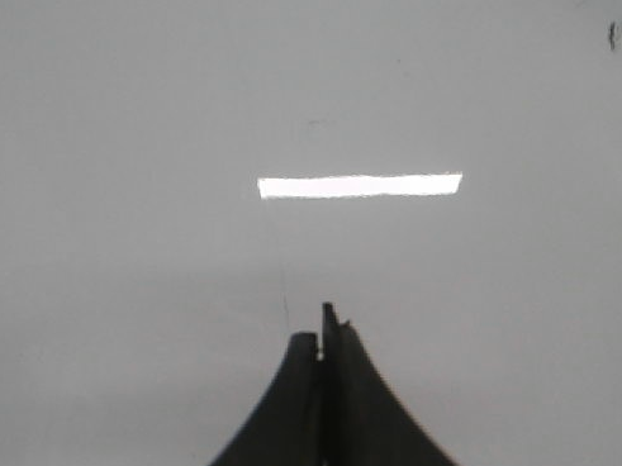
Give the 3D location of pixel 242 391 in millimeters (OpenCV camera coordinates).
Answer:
(-35, 82, 329)

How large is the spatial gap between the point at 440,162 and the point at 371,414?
0.843 feet

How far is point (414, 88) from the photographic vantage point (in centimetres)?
32.6

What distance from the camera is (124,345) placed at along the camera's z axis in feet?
1.078

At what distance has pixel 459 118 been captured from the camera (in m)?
0.326

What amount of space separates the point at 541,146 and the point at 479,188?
0.039 metres

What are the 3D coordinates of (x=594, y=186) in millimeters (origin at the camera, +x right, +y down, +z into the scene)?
(148, -24, 326)

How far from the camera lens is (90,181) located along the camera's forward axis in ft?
1.078

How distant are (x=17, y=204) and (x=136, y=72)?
9.3cm

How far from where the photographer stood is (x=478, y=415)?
1.078ft

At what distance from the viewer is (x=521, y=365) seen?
12.92 inches

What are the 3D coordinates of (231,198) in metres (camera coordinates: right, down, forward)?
(-0.042, -0.018, 0.328)

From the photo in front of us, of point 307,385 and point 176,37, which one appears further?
point 176,37

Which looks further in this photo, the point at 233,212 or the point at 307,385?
the point at 233,212

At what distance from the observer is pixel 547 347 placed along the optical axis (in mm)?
328

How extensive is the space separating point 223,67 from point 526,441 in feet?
0.823

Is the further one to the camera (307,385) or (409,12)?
(409,12)

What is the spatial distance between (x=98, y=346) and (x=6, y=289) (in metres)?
0.056

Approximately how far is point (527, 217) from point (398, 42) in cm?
11.4

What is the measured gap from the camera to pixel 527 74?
326mm

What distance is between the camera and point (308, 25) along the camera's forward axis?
1.074 ft
